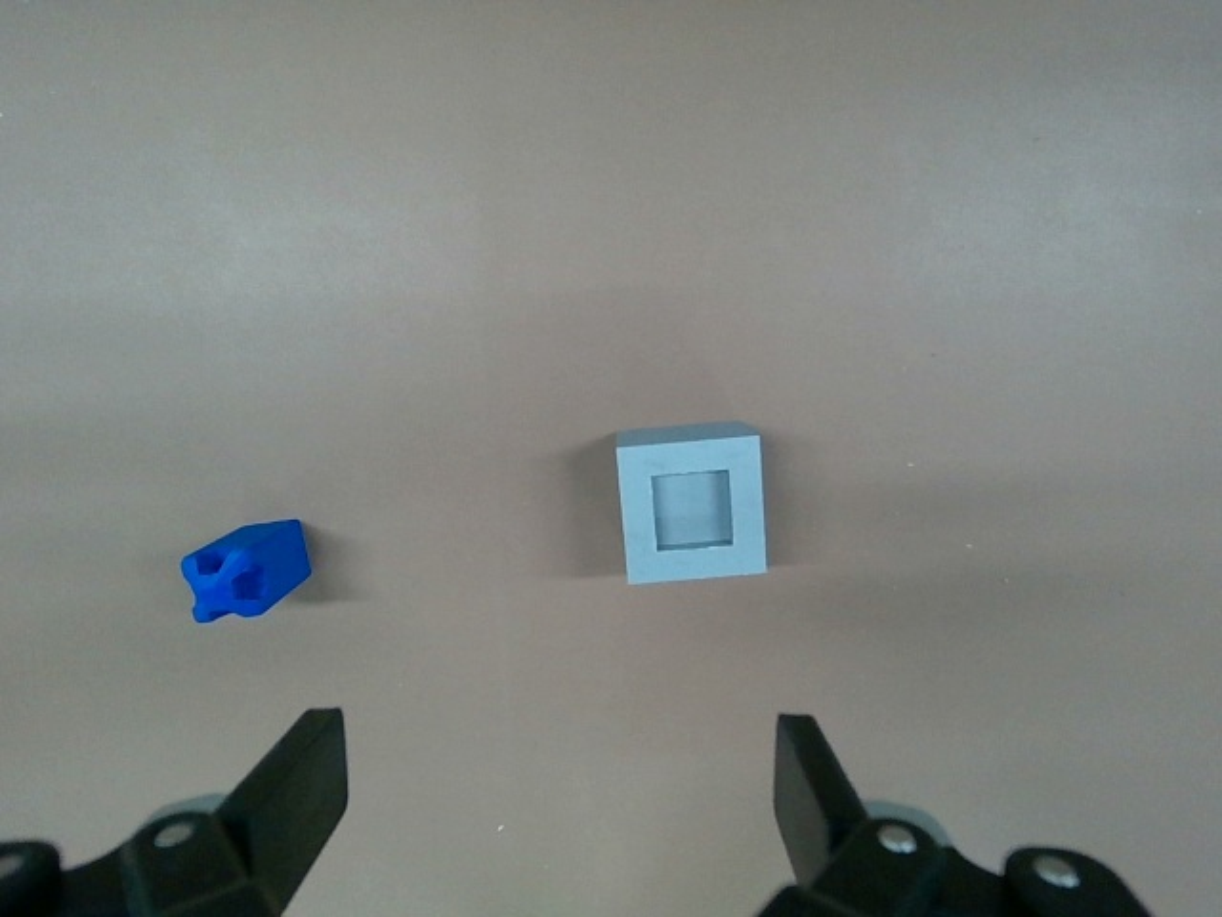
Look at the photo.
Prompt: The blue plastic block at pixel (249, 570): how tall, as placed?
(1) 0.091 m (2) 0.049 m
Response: (1) 0.091 m

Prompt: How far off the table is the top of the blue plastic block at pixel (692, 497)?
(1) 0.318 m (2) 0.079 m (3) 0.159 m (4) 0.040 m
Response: (2) 0.079 m

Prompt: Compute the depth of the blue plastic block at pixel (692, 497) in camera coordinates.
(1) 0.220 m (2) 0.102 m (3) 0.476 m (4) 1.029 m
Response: (3) 0.476 m

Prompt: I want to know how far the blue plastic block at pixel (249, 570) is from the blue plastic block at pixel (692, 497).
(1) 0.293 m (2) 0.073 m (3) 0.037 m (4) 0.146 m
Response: (1) 0.293 m

